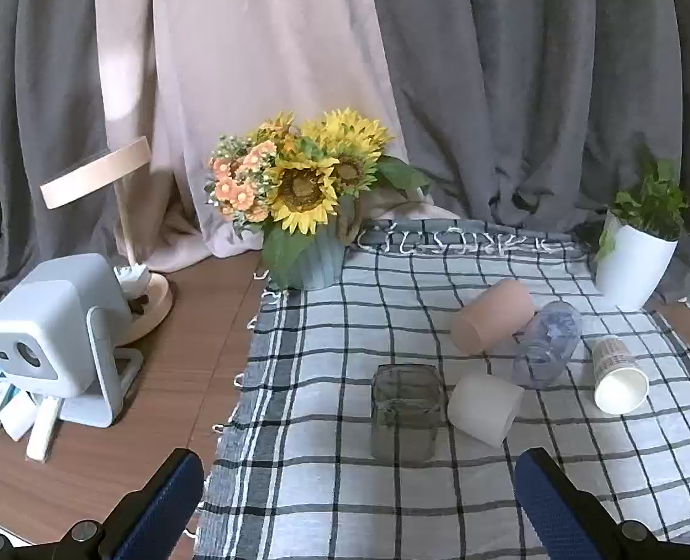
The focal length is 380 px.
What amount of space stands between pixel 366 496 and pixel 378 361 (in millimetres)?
183

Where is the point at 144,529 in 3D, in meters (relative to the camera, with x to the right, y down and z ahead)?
(-0.047, 0.054, 0.063)

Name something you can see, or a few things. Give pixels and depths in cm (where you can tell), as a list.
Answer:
- white cup [485,409]: 32.6 cm
- grey glass tumbler [405,412]
- checked tablecloth [425,517]: 28.7 cm

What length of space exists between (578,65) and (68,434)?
911 mm

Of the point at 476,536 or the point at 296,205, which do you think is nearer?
the point at 476,536

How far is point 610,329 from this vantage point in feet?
1.601

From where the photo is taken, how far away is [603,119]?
536 millimetres

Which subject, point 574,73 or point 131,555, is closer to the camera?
point 131,555

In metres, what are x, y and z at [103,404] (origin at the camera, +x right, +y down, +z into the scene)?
(-0.304, 0.141, 0.386)

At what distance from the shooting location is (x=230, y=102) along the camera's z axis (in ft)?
1.790

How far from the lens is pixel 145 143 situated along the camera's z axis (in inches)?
18.24

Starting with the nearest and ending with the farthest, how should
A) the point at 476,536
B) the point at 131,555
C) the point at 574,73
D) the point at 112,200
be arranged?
the point at 131,555 < the point at 476,536 < the point at 574,73 < the point at 112,200

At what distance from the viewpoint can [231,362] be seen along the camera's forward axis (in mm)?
482

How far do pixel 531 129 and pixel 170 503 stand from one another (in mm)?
705

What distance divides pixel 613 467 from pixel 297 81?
2.278 ft

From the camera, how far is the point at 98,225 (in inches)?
28.23

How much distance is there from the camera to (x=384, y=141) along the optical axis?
0.526 meters

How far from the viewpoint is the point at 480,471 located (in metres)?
0.322
